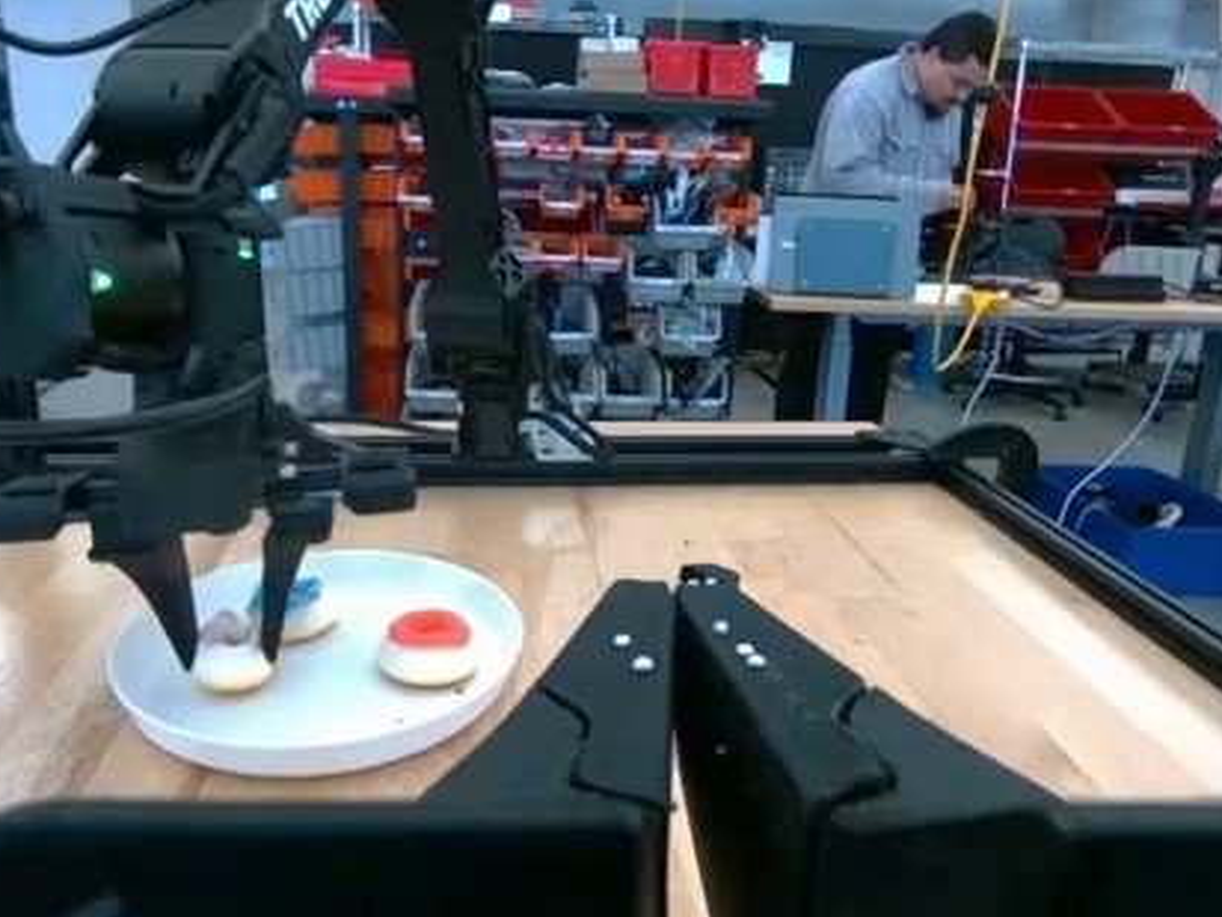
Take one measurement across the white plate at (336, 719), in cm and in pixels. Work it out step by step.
Actual span ≈ 18.1 cm
Edges: (138, 724), (514, 605)
Span in pixels = √((514 − 138)² + (724 − 605)²) = 394 px
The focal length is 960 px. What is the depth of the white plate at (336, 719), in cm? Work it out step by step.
Depth = focal length × actual span ÷ span in pixels = 960 × 18.1 ÷ 394 = 44.1 cm
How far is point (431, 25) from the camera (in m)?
0.59
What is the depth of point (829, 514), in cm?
70.5
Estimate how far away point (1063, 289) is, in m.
2.38
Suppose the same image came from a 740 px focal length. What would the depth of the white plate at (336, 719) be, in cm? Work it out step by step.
Depth = focal length × actual span ÷ span in pixels = 740 × 18.1 ÷ 394 = 34.0 cm
